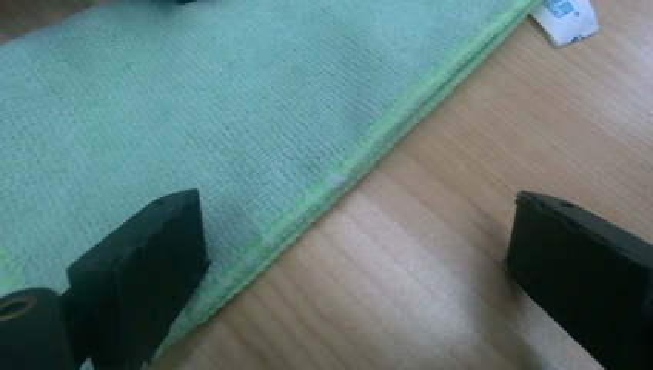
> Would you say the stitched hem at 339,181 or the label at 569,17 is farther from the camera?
Comparing the label at 569,17 and the stitched hem at 339,181, the more distant object is the label.
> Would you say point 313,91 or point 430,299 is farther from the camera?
Comparing point 430,299 and point 313,91, the more distant object is point 313,91.
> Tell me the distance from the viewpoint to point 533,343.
In camera coordinates, point 533,343 has a depth of 8.9 cm.
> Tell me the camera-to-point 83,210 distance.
Point 83,210 appears at a camera distance of 9.3 cm.
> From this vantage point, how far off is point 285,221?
In this image, the depth of point 285,221 is roughly 9.8 cm.
